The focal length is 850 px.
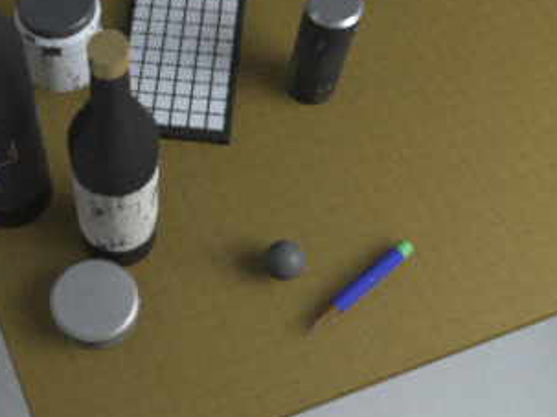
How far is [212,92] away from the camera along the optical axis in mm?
933

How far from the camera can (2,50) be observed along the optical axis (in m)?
0.643

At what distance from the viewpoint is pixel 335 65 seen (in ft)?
2.956

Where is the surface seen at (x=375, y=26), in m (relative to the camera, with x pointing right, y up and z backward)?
(0.101, 0.199, -1.019)

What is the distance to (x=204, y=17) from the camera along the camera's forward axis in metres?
0.976

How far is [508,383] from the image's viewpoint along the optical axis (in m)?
1.754

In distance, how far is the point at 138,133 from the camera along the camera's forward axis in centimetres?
67.0

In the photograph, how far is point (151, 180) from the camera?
72.8 centimetres

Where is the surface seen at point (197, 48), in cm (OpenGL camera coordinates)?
(-9.0, 17.5, -96.0)

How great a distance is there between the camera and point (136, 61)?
37.04 inches

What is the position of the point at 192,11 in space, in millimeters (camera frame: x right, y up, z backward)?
(-98, 218, -978)

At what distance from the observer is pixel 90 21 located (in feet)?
2.835
